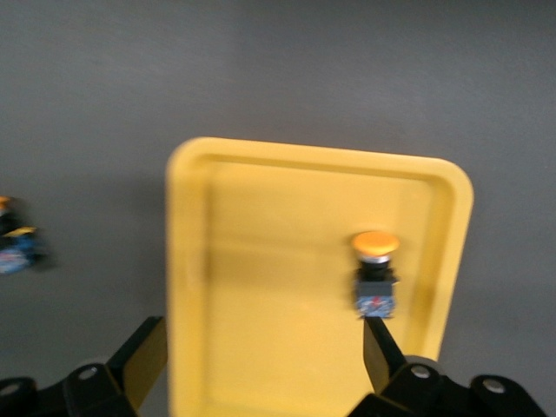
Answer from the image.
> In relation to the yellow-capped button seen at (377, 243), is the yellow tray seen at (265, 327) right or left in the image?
Left.
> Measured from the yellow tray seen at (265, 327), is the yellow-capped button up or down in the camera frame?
Up.
